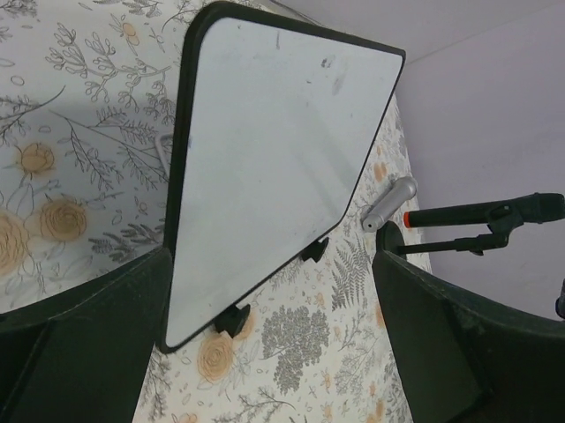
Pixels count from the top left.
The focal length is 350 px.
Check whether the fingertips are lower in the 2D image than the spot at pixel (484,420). No.
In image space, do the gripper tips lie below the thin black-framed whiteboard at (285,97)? Yes.
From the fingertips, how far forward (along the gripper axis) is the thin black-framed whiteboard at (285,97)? Approximately 100 millimeters.
